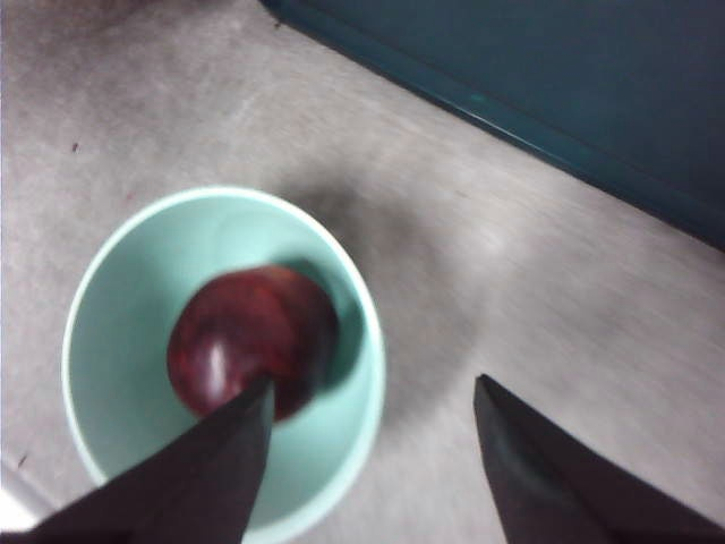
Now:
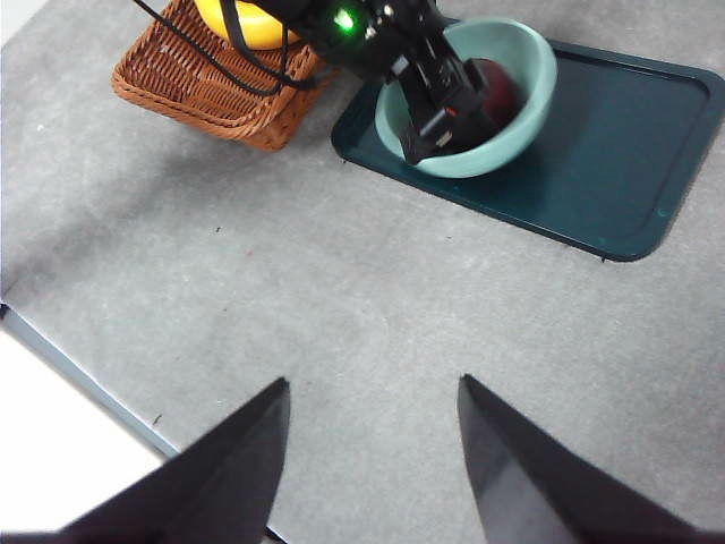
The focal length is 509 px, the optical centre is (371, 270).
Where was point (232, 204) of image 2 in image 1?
[93, 101]
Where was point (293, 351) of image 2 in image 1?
hidden
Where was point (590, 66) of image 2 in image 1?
out of view
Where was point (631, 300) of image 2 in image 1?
out of view
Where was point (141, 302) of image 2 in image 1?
out of view
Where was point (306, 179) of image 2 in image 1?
[212, 58]
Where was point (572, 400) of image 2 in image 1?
hidden
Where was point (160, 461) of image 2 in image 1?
[36, 517]
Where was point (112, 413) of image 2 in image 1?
out of view
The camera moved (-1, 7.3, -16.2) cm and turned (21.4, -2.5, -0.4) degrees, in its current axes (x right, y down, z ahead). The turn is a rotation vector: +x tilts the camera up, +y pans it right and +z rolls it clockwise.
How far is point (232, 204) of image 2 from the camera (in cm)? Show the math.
In image 1: (93, 101)
Lens distortion: small
Without the rotation = (93, 101) rotated by (-21.4, 2.5, 0.4) degrees = (135, 297)
Disparity in x = 135 - 232 = -97 px
Pixels from centre = 135 - 371 = -236 px
Depth = (focal length · move right - pixels from centre · move ahead) / disparity = (509 · (-1) - (-236) · (-16.2)) / (-97) = (-509 - 3823.2) / (-97) = -4332.2 / (-97) = 44.7 cm
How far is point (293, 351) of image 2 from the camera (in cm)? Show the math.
In image 1: hidden, so can't triangulate
Depth by eye ≈ 36.8 cm
